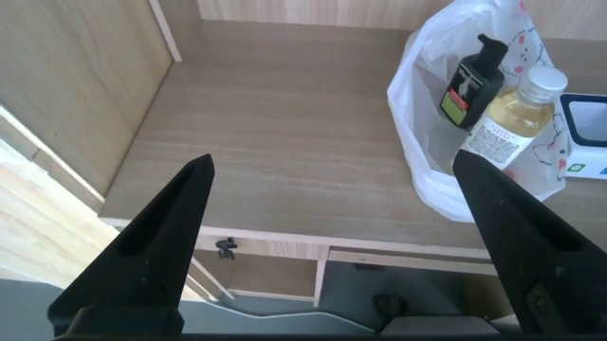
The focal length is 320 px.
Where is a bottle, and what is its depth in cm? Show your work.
Position in the image: (477, 80)
Endpoints: (449, 119), (503, 42)
Apparent size = √((503 - 449)² + (119 - 42)²) = 94 px
True size ≈ 12.8 cm
Depth = focal length × true size / apparent size = 320 × 12.8 / 94 = 43.6 cm
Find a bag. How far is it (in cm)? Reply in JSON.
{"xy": [443, 42], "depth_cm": 53.4}
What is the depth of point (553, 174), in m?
0.346
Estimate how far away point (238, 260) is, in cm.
96.3
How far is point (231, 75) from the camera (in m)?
0.560
